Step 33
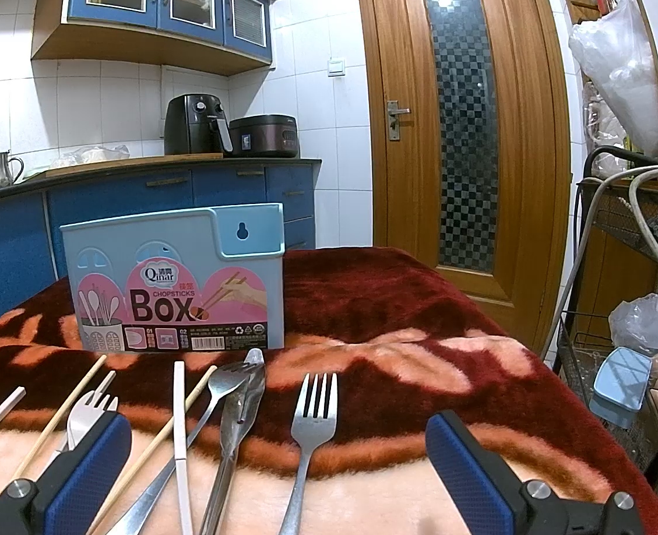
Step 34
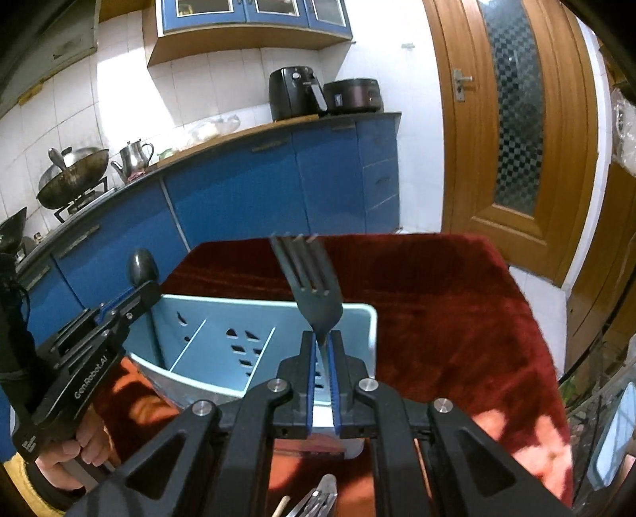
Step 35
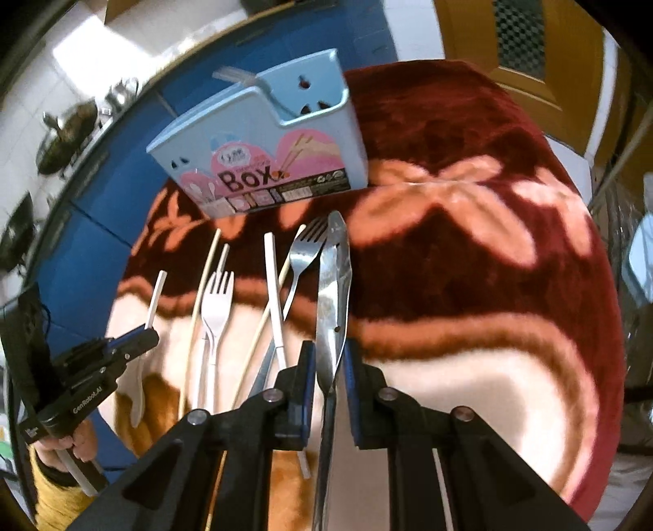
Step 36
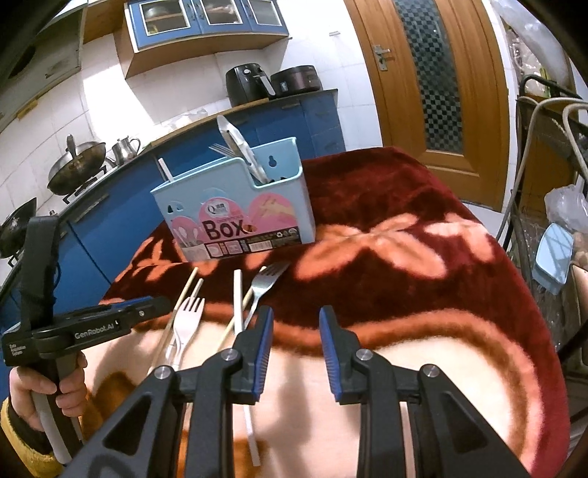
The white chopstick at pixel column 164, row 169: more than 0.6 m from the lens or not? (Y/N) N
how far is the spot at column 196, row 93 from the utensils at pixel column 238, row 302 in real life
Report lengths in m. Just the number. 1.453
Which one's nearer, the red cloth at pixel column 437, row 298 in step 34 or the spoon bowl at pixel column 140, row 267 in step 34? spoon bowl
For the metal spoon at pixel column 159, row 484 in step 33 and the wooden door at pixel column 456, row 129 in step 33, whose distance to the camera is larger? wooden door
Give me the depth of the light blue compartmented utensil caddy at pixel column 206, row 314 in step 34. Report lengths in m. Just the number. 0.170
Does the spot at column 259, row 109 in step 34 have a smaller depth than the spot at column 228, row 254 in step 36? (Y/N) N
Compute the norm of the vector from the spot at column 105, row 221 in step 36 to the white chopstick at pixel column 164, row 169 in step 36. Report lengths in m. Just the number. 0.510
